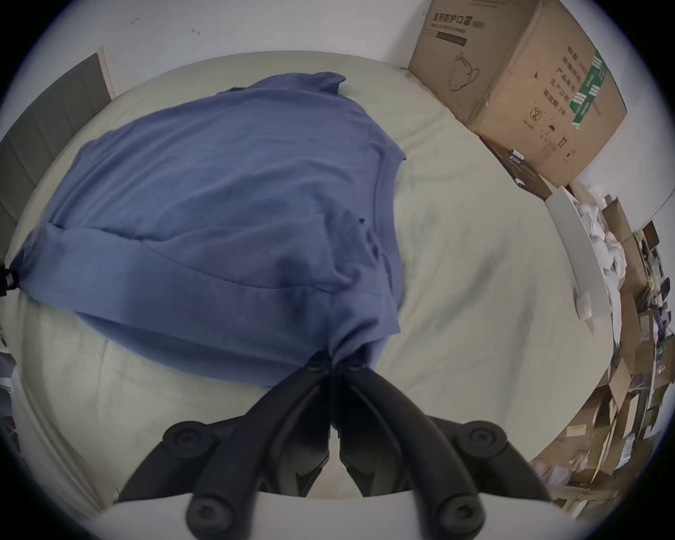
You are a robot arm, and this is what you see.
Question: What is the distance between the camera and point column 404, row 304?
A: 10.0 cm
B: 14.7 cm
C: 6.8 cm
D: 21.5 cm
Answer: B

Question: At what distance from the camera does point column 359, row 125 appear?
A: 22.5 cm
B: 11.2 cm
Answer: A

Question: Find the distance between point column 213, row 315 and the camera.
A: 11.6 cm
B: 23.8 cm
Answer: A

